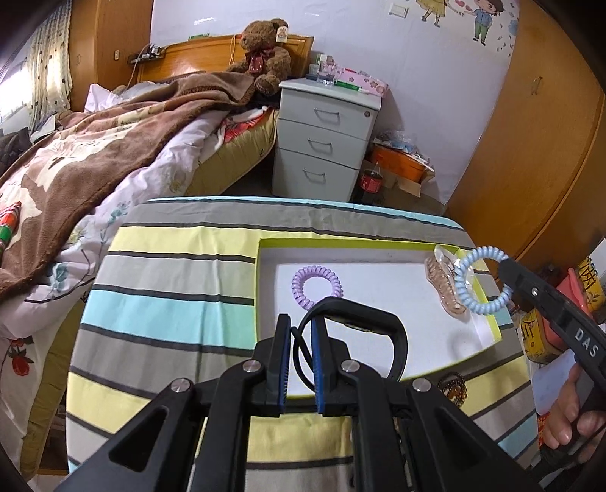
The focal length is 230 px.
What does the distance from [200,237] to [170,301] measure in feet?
0.29

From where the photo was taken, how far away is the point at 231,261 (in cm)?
24.7

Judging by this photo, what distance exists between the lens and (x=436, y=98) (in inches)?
34.30

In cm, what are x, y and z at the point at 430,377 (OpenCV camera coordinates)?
(13.5, 12.1, 19.1)

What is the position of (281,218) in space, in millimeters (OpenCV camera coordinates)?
(-24, -55, 302)

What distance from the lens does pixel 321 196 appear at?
1.07 metres

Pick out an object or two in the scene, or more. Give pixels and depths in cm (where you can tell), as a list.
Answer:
- desk (171, 314): 19.7 cm
- tray (492, 326): 20.7 cm
- clear hair clip (443, 284)
- brown blanket (114, 140)
- black band (383, 329)

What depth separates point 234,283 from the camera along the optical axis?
0.758 feet

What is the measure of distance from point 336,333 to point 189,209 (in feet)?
0.81

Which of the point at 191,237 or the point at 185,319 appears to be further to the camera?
the point at 191,237

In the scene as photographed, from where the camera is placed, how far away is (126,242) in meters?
0.24

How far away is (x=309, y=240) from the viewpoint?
9.54 inches

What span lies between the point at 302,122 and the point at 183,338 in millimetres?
911

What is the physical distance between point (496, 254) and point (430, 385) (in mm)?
131

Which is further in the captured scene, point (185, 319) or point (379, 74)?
point (379, 74)

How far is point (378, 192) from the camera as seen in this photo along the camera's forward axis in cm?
112.9

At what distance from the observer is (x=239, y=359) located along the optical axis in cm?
18.3

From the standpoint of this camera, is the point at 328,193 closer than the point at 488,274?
No
